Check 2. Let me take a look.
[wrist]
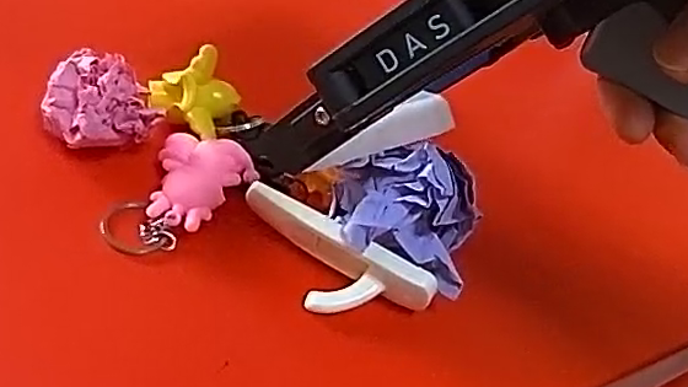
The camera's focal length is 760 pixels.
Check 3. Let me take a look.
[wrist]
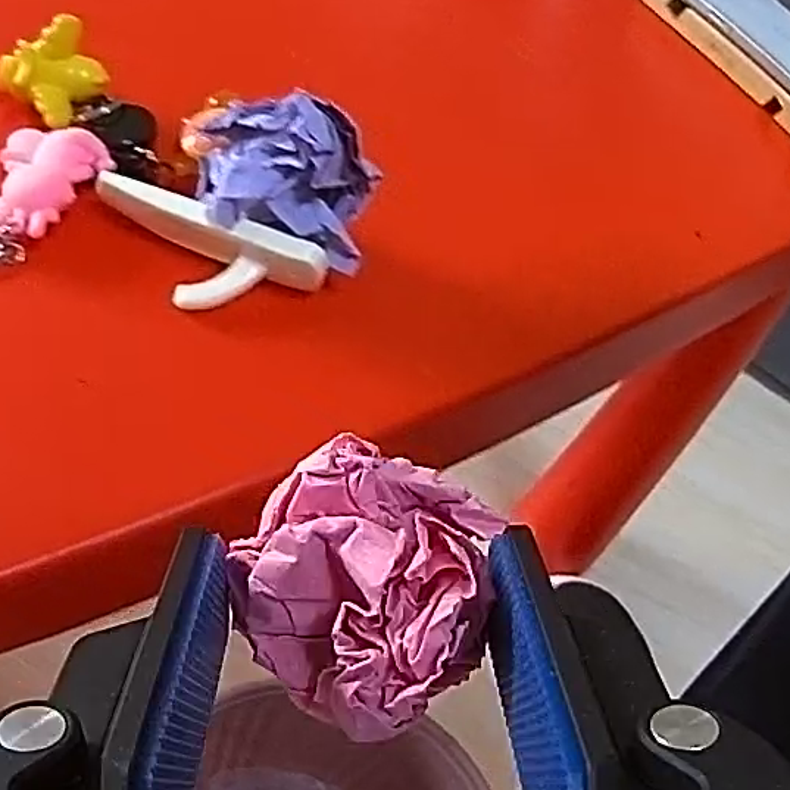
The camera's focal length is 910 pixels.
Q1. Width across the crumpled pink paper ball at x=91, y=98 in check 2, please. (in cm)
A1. 4 cm

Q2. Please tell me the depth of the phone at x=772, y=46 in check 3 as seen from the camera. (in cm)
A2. 42 cm

